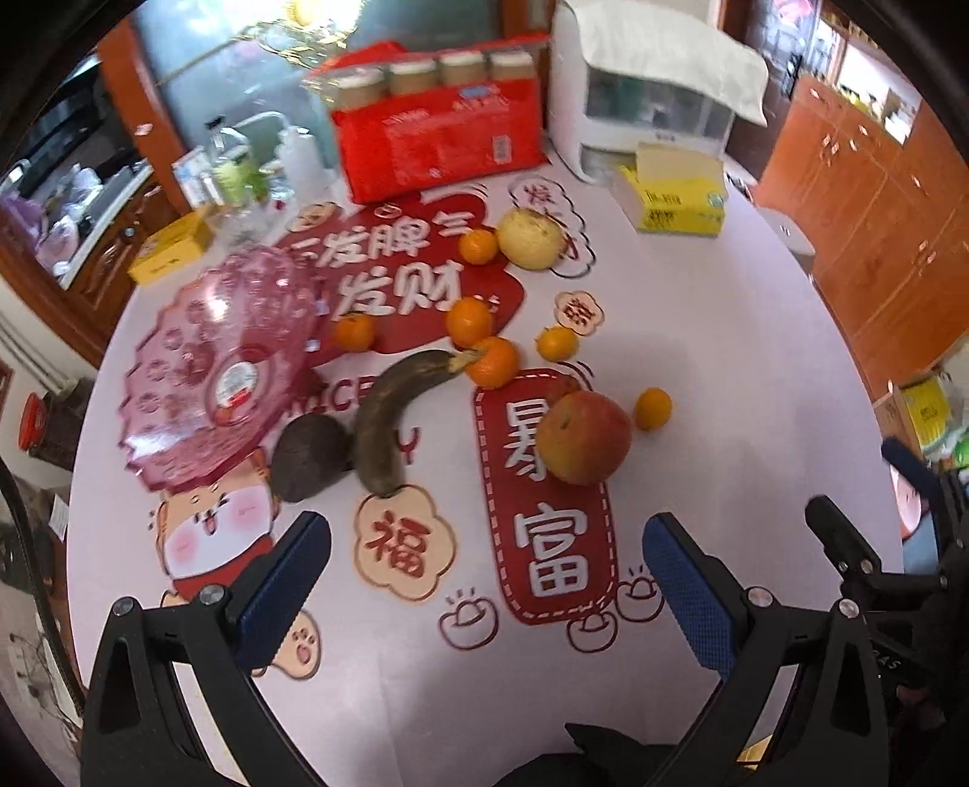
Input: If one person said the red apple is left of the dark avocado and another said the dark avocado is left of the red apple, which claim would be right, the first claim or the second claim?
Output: The second claim
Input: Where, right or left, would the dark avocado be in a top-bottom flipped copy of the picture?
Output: Left
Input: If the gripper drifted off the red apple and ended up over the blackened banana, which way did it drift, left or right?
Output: Left
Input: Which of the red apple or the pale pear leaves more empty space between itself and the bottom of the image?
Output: The pale pear
